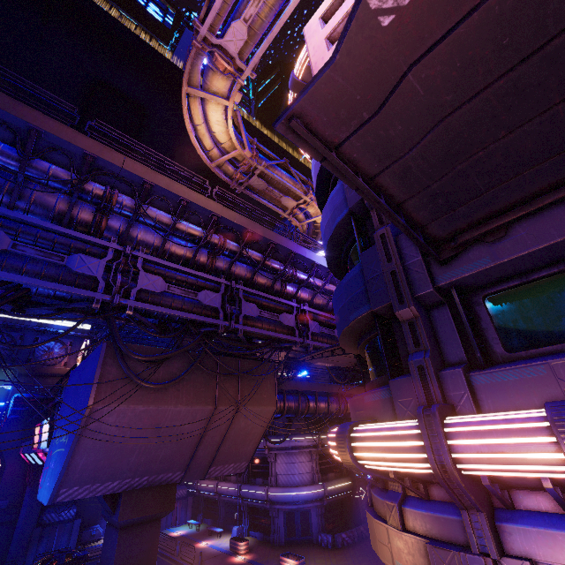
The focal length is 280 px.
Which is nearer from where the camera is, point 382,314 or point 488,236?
point 488,236

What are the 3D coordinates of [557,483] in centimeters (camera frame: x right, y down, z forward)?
(349, 255, 359)

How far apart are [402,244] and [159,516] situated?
1759 centimetres

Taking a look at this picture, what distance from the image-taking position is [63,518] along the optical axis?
29984 millimetres

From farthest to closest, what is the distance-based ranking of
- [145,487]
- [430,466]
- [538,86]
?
[145,487]
[430,466]
[538,86]

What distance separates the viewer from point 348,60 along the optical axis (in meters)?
2.83

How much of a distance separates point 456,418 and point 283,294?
13.5m

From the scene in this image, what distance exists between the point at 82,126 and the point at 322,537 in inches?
2773

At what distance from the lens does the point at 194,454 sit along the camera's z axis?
1519cm

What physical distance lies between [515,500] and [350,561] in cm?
2706

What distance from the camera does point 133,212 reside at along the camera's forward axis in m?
11.4

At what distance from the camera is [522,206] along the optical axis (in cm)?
467

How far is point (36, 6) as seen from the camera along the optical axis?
4328 cm

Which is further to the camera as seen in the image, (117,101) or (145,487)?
(117,101)

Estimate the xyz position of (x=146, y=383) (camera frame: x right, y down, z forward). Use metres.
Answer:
(-5.19, 3.84, 10.74)

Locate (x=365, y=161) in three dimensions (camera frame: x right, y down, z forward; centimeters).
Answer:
(118, -170, 399)

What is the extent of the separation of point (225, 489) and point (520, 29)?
42.1 meters

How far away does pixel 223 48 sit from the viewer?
12.3 metres

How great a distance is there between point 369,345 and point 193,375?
10.4m

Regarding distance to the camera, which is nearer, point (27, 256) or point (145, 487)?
point (27, 256)

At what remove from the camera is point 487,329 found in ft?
17.2

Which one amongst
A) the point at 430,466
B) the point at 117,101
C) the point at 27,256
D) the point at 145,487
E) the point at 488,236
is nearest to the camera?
the point at 430,466

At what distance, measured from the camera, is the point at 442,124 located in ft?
11.7
